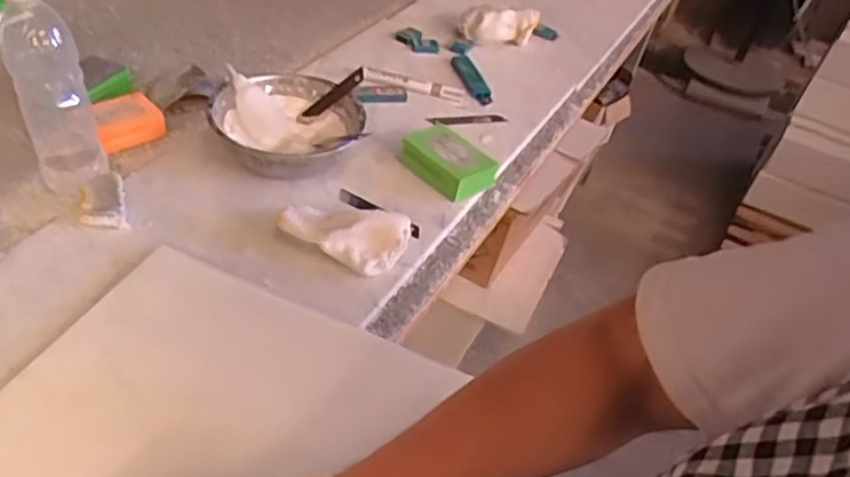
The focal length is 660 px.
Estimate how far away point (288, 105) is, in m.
0.685
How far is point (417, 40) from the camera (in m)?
0.920
